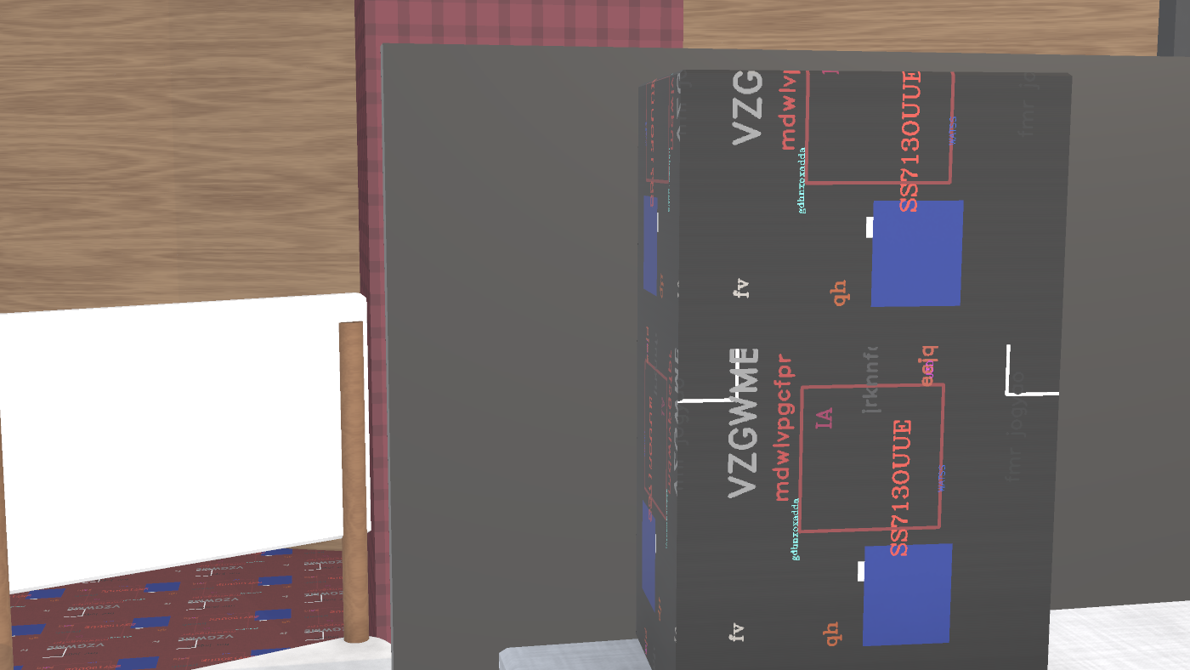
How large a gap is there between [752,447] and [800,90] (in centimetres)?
8.3

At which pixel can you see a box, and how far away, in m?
(848, 367), 0.329 m

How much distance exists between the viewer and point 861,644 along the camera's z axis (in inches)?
13.30

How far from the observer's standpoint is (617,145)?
2.359ft

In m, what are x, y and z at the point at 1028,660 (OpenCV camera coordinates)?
(0.105, 0.079, 0.343)

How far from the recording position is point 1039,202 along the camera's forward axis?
0.330 m

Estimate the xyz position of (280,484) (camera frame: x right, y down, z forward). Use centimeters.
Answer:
(-33.8, 16.0, 151.6)

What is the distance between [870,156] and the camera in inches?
12.73

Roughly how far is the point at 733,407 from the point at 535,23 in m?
2.204

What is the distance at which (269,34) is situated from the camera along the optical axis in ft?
11.431

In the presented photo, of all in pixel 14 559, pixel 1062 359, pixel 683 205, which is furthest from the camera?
pixel 14 559

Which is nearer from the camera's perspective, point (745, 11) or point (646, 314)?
point (646, 314)

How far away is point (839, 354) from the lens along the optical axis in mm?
328

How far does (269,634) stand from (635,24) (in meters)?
1.489

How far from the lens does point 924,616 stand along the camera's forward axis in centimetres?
33.9

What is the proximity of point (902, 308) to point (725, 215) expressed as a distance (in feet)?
0.156

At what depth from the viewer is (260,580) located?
3.368 metres

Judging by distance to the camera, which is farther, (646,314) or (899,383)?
(646,314)
